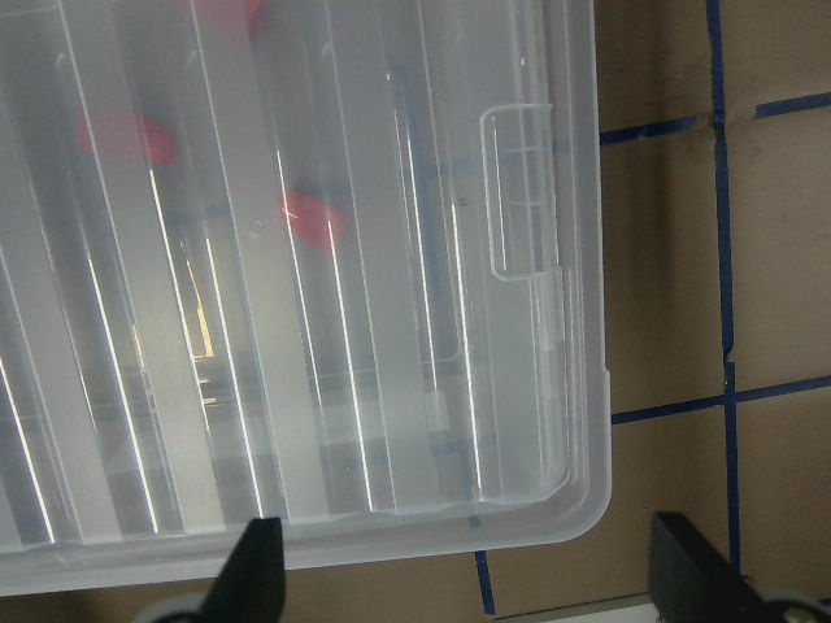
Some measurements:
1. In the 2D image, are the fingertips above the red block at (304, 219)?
no
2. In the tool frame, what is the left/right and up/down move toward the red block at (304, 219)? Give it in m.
left: 0.088, then up: 0.096
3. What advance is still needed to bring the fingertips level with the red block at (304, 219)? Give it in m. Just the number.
0.246
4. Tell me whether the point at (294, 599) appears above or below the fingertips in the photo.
below
